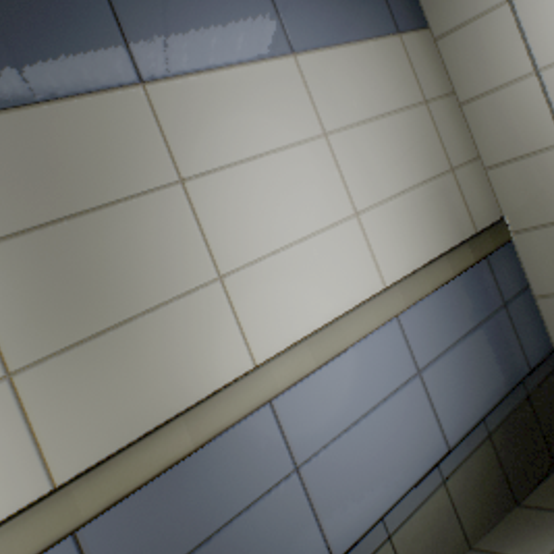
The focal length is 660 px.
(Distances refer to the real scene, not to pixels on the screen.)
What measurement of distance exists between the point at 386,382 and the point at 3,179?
7.32ft

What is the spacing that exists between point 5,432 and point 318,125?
86.3 inches

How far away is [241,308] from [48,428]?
99cm

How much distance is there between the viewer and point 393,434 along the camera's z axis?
376 cm

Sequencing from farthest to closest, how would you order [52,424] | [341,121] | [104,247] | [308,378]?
1. [341,121]
2. [308,378]
3. [104,247]
4. [52,424]

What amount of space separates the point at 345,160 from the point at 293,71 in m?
0.60

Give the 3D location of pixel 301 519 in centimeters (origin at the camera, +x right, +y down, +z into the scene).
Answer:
(14, 113, 335)

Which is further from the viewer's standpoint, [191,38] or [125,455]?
[191,38]

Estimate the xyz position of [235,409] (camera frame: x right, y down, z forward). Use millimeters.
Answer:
(-169, 583, 3160)

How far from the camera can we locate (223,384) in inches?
126

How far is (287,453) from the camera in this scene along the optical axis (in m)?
3.35

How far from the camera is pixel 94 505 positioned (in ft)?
9.06

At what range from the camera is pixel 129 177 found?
307 centimetres

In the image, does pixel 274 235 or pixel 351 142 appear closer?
pixel 274 235

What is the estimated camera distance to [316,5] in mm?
3889

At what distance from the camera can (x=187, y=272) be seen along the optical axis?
10.4 feet

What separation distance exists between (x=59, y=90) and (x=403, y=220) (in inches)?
83.6

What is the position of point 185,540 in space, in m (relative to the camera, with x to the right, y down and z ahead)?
(-0.36, 1.08, 3.01)

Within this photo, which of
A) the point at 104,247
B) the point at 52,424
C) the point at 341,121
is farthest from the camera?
the point at 341,121

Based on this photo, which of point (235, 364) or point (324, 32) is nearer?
point (235, 364)

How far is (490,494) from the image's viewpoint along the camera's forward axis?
13.5ft

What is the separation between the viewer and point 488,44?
4.20 meters

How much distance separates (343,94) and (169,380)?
198cm
